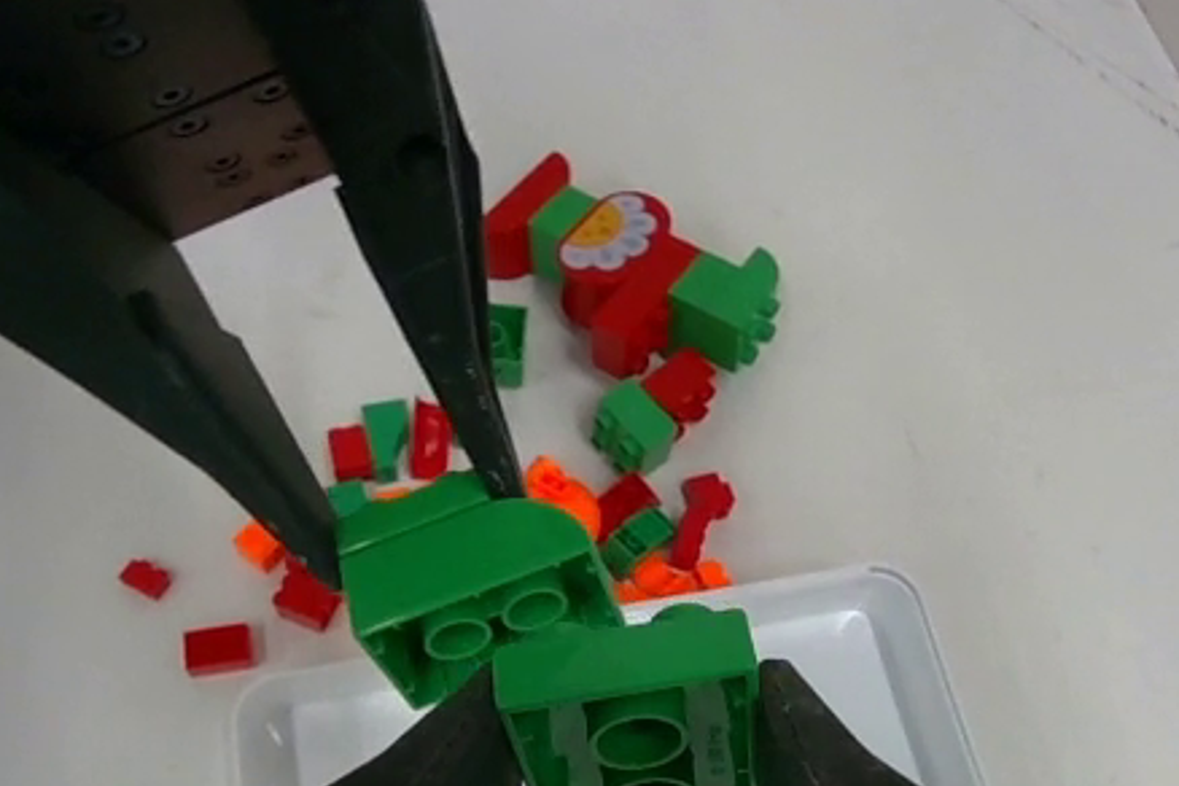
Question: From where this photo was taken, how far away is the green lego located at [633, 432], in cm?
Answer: 45.4

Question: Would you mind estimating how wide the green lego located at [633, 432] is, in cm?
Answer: 3.7

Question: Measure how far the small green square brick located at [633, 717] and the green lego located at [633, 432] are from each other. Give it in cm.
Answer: 32.7

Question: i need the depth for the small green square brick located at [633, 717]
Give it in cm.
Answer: 13.5

